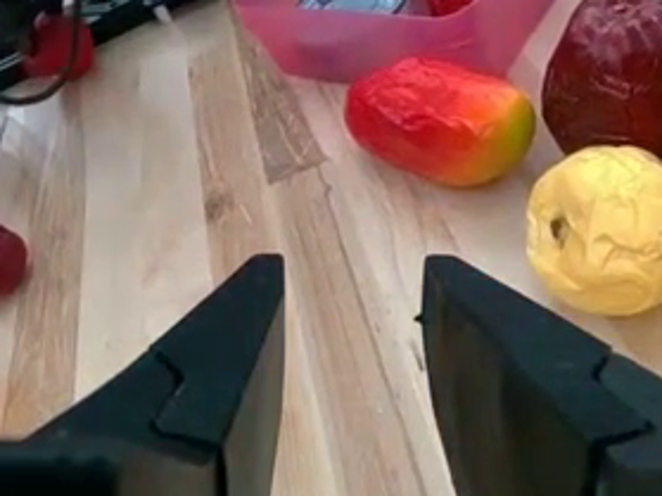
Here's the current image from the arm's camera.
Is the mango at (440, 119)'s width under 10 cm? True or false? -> true
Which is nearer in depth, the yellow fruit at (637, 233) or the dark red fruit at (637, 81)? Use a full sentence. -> Of the yellow fruit at (637, 233) and the dark red fruit at (637, 81), nearest the camera position is the yellow fruit.
